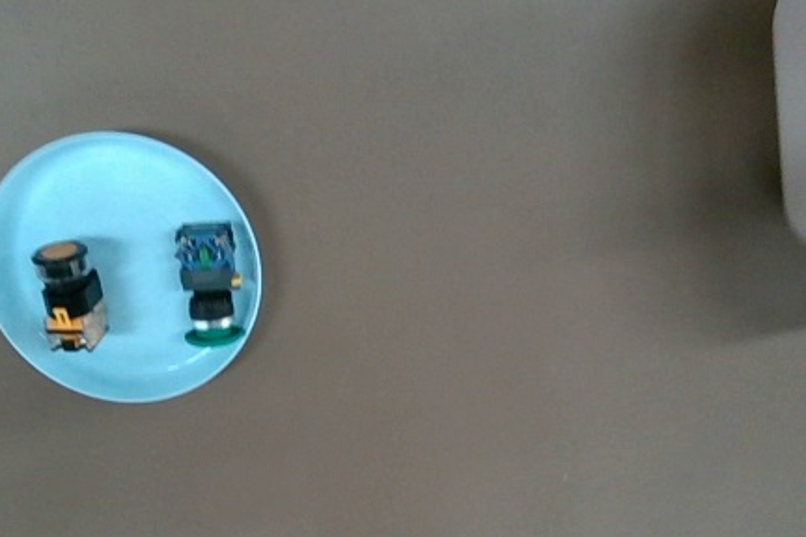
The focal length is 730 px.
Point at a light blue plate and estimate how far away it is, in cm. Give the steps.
Position in the image: (116, 192)
Edge pixels: (119, 133), (119, 401)
Span in pixels = 401 − 133 = 268 px
Actual span ≈ 18.4 cm
Depth = focal length × actual span ÷ span in pixels = 730 × 18.4 ÷ 268 = 50.1 cm
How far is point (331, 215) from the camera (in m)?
0.478
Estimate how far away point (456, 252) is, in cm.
48.7
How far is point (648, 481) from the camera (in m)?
0.547
